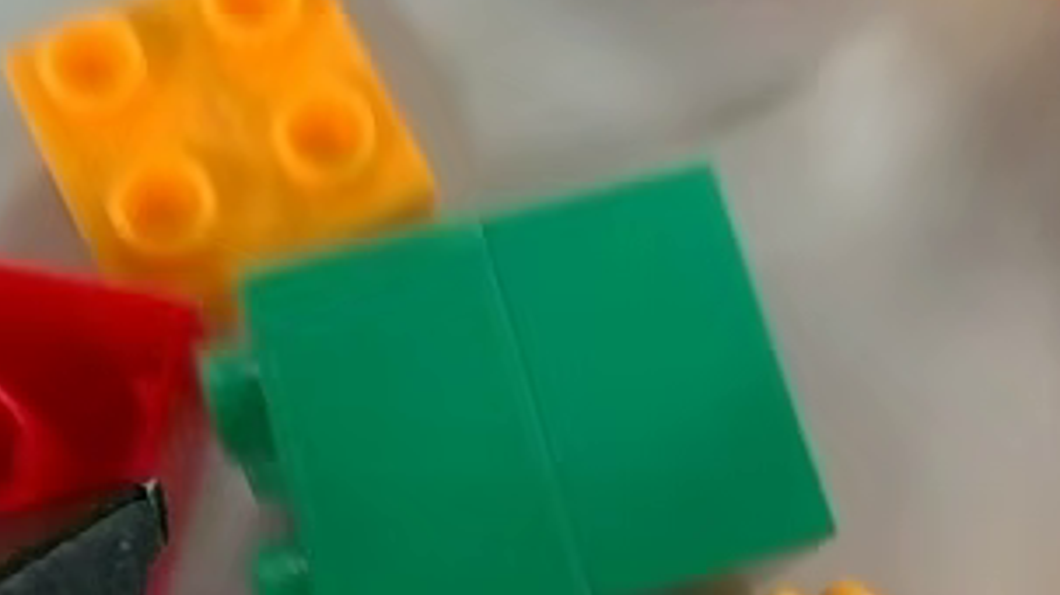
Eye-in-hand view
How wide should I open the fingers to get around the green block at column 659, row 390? 2.0 cm
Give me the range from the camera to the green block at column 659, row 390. 11.1 cm
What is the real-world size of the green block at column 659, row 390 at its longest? 3.3 cm
